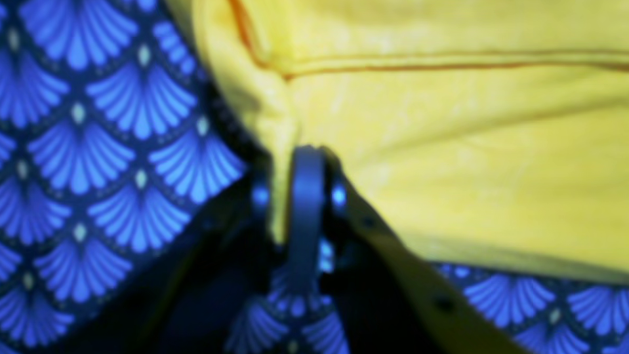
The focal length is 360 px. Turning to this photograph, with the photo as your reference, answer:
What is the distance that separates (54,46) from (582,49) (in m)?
0.171

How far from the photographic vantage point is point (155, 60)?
110 mm

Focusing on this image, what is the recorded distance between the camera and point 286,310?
0.128 m

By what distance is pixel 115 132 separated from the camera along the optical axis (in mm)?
113

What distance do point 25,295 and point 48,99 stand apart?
72 mm

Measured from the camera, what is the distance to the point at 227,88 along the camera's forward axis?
100 millimetres

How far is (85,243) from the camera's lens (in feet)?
0.387

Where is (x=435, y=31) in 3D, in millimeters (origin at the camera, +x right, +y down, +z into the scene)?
(39, -47, 121)

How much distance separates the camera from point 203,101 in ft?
0.371

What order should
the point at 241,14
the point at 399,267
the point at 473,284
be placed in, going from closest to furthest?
the point at 399,267 → the point at 241,14 → the point at 473,284

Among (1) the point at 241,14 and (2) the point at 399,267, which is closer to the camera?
(2) the point at 399,267

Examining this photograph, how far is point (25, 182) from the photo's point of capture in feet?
0.371

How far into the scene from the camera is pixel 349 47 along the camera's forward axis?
12.1 centimetres

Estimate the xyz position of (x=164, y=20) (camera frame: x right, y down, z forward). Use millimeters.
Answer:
(-47, -48, 109)

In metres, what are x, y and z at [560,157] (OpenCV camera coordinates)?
(0.086, -0.007, 0.132)

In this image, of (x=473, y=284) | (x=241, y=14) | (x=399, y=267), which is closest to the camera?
(x=399, y=267)

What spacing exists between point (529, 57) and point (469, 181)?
4.5 centimetres

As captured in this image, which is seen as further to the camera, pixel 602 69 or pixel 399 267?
pixel 602 69

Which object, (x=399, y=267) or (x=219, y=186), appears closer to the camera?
(x=399, y=267)

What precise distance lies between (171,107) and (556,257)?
0.477 ft

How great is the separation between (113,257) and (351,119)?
0.096 meters

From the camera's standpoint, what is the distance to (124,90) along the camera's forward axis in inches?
4.36

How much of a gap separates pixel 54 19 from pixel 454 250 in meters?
0.153
